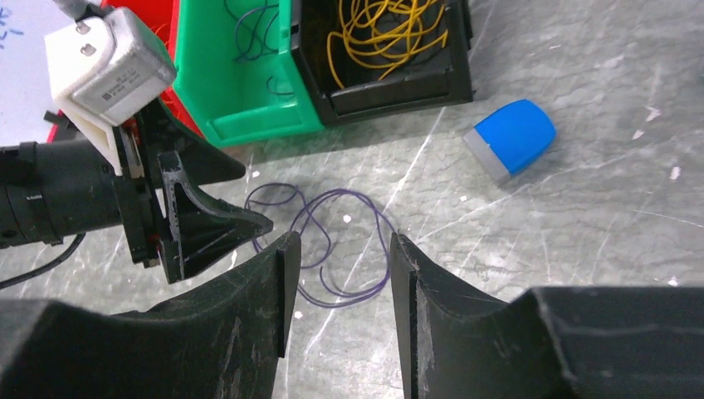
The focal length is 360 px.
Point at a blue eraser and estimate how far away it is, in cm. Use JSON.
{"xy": [509, 139], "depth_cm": 24.5}
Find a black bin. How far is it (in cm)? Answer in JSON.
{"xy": [428, 83], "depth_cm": 25.4}
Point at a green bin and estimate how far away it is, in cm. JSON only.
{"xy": [245, 99], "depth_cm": 37.4}
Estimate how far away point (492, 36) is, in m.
0.283
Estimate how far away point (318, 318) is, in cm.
30.7
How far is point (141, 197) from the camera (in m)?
0.215
